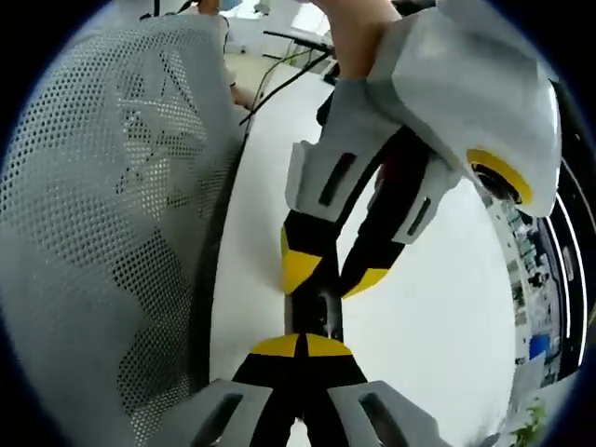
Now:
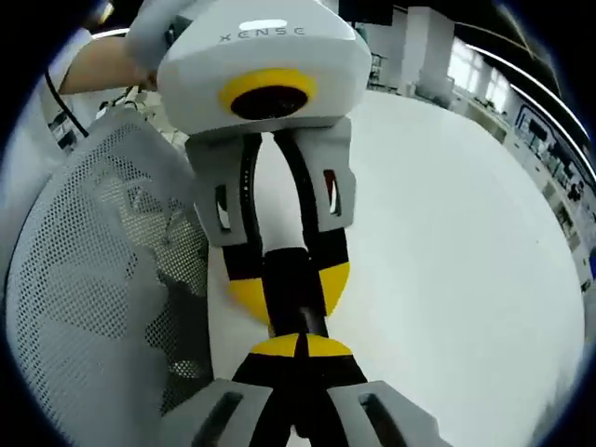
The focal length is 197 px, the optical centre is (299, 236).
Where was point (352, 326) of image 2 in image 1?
[353, 317]
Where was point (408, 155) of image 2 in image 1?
hidden
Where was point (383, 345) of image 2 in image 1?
[372, 341]
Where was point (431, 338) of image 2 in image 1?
[405, 344]
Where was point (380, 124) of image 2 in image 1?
hidden
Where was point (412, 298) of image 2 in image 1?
[398, 306]
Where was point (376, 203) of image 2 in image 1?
hidden
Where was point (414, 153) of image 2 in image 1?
hidden
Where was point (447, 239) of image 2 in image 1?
[429, 267]
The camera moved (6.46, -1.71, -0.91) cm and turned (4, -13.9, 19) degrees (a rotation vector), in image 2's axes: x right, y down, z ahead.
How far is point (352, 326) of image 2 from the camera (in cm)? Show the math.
Match in image 1: (353, 317)
Lens distortion: too large to triangulate
Depth by eye ≈ 14.9 cm
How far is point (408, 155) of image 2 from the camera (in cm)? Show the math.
Match in image 1: hidden, so can't triangulate
Depth by eye ≈ 28.3 cm
